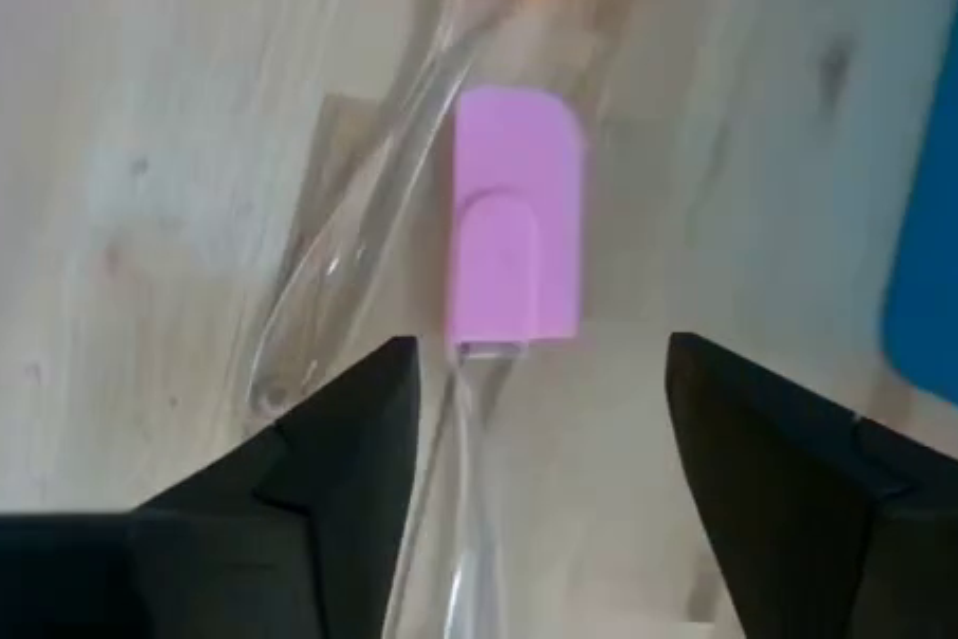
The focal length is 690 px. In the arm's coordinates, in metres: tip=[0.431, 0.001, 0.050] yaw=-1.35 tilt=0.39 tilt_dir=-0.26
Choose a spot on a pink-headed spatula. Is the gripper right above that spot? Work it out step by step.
Pink-headed spatula: at (517, 240)
Where the gripper would land: (494, 329)
Offset right in the image ≈ 0.005 m
Offset up in the image ≈ 0.020 m
Image right, in the arm's axes = (cos(yaw), sin(yaw)) = (cos(-1.35), sin(-1.35)) = (0.219, -0.976)
Image up, in the arm's axes = (-sin(yaw), cos(yaw)) = (0.976, 0.219)
Move = offset right × image right + offset up × image up = 0.005 × (0.219, -0.976) + 0.020 × (0.976, 0.219) = (0.021, 0.000) m
New position = tip + move = (0.431, 0.001) + (0.021, 0.000) = (0.452, 0.001) m
Distance to move = √(0.021² + 0.000²) = 0.021 m
Lined up (within 0.02 m)? 0.021 ≥ 0.02, so no
